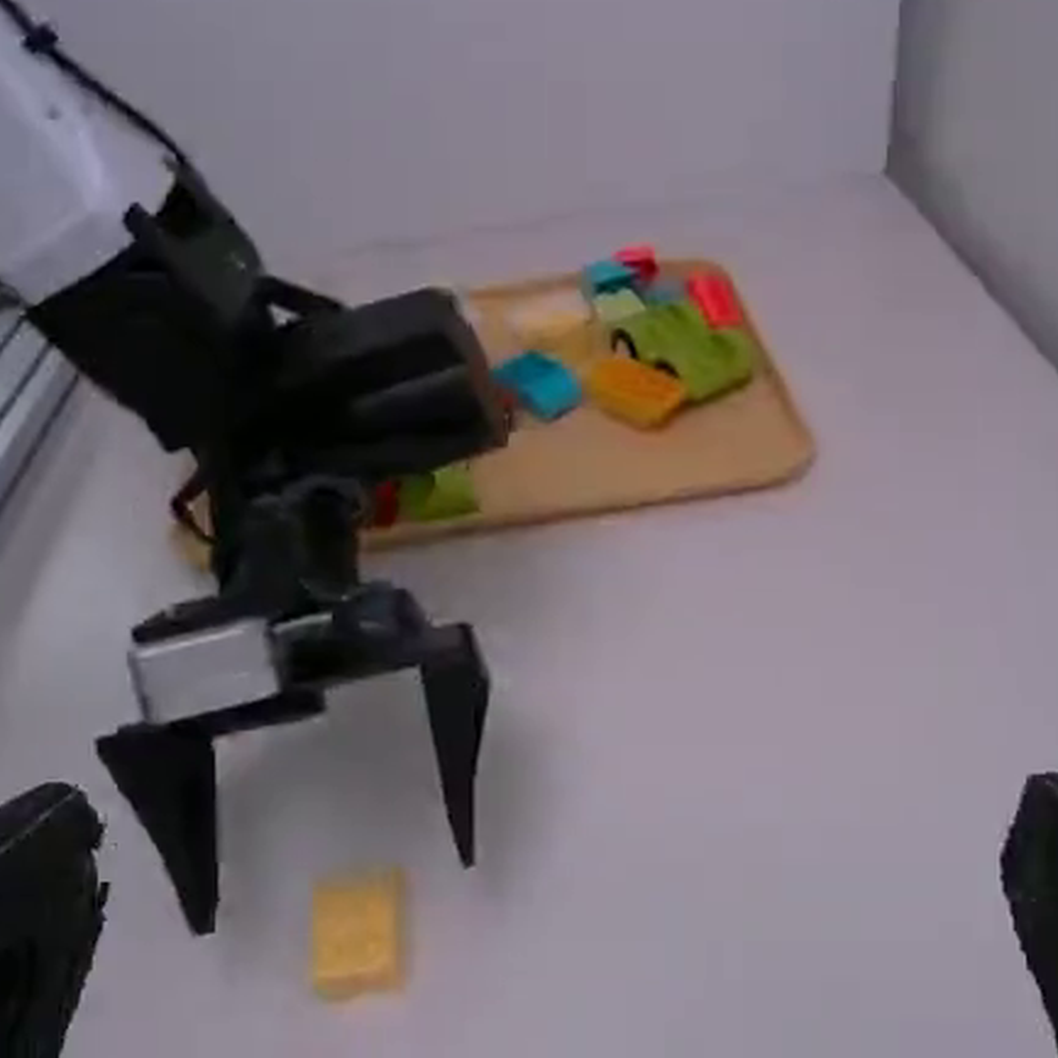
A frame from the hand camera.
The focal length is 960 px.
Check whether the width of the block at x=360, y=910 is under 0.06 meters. yep
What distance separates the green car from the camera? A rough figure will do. ~0.63 meters
